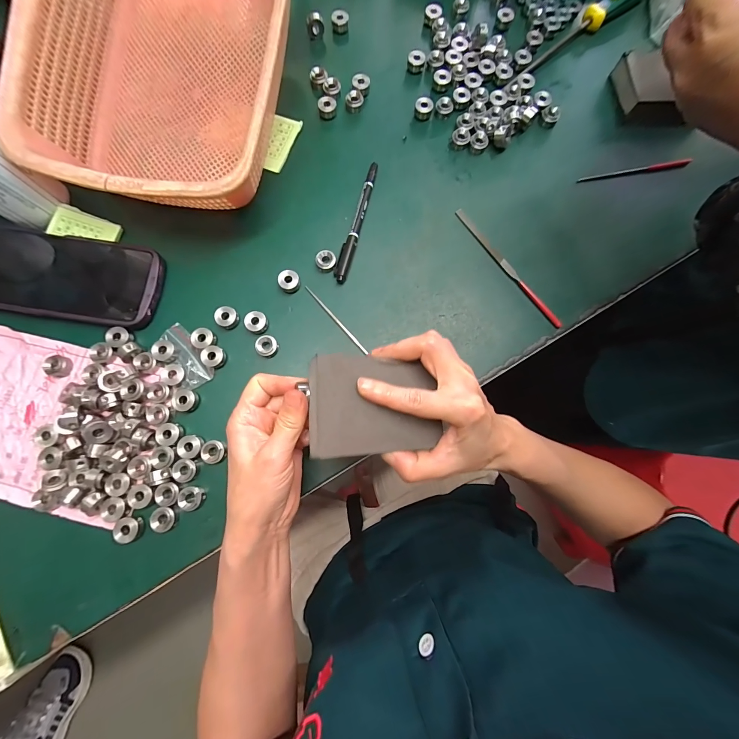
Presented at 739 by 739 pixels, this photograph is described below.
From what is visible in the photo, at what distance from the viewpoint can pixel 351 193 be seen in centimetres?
33.4

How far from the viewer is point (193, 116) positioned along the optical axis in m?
0.335

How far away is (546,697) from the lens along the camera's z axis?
146 millimetres

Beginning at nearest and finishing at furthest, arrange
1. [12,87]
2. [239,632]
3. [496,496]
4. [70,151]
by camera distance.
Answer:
[239,632]
[12,87]
[70,151]
[496,496]

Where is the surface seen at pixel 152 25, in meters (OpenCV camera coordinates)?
(-0.224, -0.356, 0.328)

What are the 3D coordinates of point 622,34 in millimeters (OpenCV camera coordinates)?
(304, -401, 381)

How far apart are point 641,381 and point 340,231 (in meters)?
0.370

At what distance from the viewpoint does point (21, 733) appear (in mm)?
748

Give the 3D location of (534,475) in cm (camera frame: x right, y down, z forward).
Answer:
(13.0, 8.4, 25.1)

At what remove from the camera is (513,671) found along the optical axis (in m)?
0.157

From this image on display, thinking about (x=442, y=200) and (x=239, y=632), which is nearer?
(x=239, y=632)

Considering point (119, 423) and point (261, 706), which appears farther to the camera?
point (119, 423)

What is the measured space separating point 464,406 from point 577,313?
0.641 ft

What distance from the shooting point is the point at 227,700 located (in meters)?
0.223

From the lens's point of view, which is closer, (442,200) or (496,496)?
(442,200)

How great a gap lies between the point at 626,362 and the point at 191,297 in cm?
48.4

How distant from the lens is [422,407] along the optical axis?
0.685ft

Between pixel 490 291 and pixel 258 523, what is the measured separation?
286mm

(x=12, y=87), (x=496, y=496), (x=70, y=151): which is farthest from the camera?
(x=496, y=496)

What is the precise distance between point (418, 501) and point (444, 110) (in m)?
0.489

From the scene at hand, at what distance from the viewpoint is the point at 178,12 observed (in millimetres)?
327

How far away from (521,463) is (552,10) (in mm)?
520

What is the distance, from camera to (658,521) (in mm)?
268
